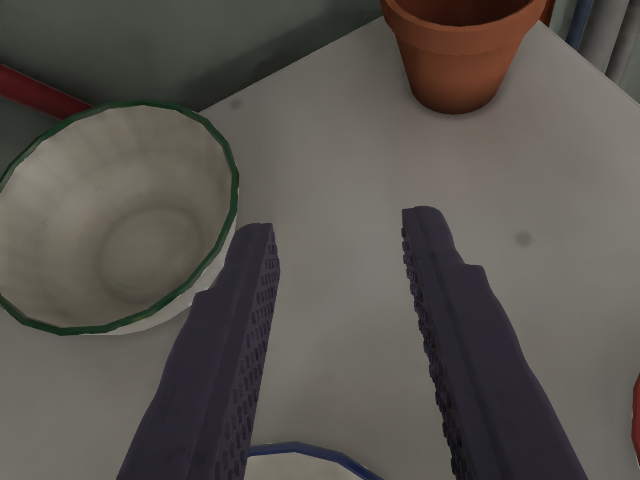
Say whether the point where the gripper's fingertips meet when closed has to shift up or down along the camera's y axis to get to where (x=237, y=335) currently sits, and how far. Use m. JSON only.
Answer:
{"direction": "down", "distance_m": 0.019}

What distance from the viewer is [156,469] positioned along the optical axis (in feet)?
0.275

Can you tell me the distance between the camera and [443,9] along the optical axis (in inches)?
17.35

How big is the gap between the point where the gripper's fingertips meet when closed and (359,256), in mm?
230

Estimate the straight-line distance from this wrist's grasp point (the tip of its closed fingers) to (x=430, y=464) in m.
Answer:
0.214

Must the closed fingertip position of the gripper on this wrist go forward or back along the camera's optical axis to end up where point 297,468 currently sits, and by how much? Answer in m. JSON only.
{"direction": "forward", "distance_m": 0.131}

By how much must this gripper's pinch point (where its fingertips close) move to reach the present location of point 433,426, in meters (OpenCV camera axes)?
(0.061, 0.109, 0.171)

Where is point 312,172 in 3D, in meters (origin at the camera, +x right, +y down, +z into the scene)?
(-0.006, -0.051, 0.436)

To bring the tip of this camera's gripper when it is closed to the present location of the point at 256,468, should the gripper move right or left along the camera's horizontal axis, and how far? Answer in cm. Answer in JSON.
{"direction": "left", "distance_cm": 3.8}

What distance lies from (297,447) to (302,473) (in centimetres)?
2.7

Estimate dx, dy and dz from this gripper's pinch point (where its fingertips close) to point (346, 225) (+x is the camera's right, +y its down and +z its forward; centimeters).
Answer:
(1.3, -1.1, 24.2)

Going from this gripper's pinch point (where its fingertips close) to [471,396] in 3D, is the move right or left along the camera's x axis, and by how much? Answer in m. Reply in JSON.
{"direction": "right", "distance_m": 0.018}

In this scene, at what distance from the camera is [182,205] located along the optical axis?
1.414ft

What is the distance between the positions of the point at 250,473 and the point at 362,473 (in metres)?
0.063

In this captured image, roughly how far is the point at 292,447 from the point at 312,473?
0.086ft

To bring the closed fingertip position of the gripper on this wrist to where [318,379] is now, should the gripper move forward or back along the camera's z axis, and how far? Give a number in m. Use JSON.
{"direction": "forward", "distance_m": 0.194}

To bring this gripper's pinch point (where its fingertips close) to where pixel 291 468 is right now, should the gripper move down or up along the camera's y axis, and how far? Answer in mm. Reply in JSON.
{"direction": "down", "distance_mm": 118}

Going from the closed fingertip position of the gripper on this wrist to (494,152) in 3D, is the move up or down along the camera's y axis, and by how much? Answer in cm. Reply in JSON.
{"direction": "up", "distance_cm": 6.4}

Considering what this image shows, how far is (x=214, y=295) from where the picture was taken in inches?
5.07

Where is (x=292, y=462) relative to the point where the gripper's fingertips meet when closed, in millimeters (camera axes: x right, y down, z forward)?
(-20, 114, 127)
